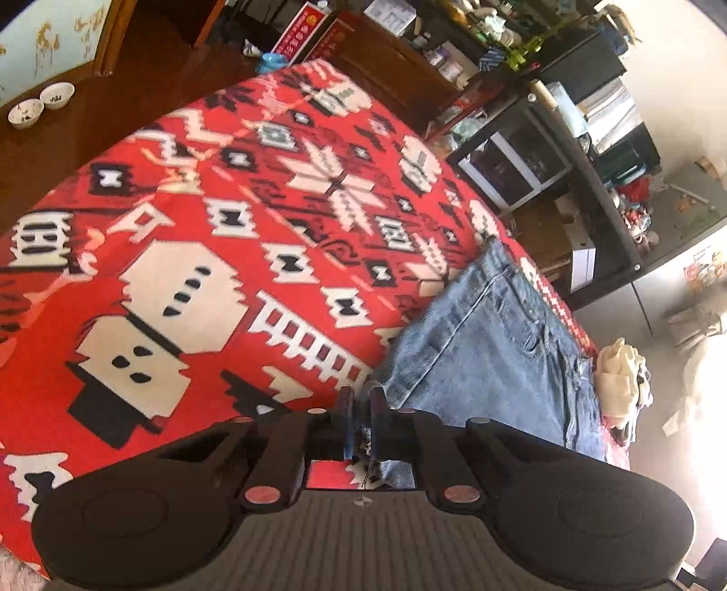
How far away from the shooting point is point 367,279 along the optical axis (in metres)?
0.236

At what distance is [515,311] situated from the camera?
355 mm

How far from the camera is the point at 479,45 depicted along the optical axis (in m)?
0.922

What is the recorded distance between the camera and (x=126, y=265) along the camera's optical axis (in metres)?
0.130

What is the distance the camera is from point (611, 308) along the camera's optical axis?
1370 millimetres

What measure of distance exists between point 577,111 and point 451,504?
54.87 inches

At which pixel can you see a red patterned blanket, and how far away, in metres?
(205, 237), 0.166 metres

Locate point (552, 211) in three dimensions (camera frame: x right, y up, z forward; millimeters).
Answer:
(941, 524, 1440)

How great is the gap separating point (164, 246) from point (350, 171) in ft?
0.620

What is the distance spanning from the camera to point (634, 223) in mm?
1115

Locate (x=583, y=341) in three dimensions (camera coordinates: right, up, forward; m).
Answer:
(0.448, -0.050, 0.585)

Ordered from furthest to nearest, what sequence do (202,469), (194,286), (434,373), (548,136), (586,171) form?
(548,136) > (586,171) > (434,373) > (194,286) > (202,469)

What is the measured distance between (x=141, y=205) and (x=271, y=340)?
0.104m

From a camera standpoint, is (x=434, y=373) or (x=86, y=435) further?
(x=434, y=373)

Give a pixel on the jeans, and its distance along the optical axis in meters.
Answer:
(491,346), 0.286 meters

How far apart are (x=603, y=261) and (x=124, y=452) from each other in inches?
69.98

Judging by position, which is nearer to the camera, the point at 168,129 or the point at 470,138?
the point at 168,129

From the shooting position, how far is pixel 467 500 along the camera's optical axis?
58 mm

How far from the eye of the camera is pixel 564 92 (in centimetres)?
85.9
